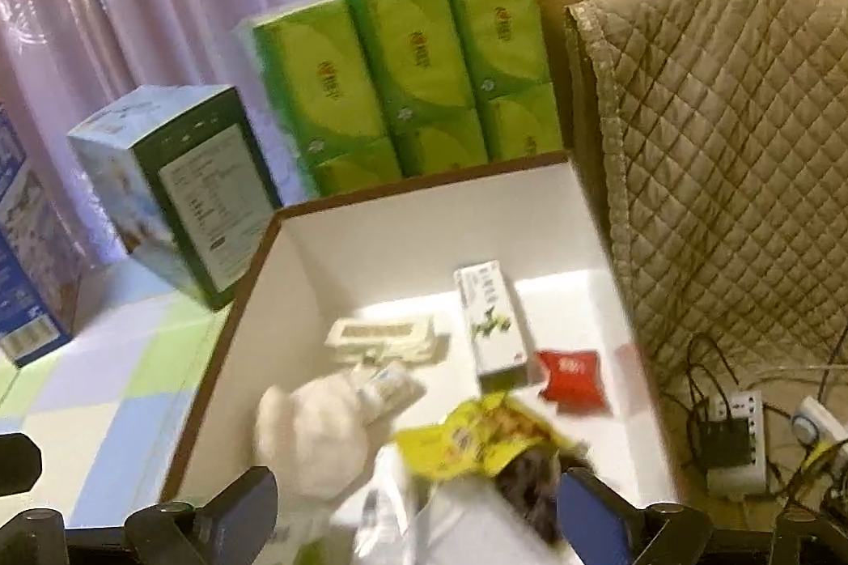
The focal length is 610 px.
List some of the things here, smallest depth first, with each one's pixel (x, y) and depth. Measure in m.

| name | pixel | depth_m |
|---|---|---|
| yellow snack bag | [482, 435] | 0.373 |
| white plush toy | [314, 438] | 0.386 |
| red small packet | [574, 384] | 0.396 |
| green tissue pack | [455, 140] | 0.532 |
| green tissue pack | [181, 176] | 0.532 |
| green tissue pack | [525, 122] | 0.543 |
| white power strip | [735, 482] | 0.631 |

